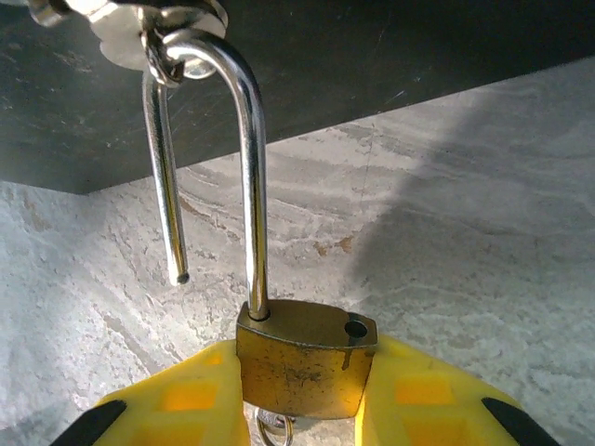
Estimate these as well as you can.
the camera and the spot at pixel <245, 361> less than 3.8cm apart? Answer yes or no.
No

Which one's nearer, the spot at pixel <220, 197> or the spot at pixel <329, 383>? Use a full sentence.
Between the spot at pixel <329, 383> and the spot at pixel <220, 197>, the nearer to the camera turns out to be the spot at pixel <329, 383>.

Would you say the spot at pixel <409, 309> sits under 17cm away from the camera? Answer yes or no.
Yes

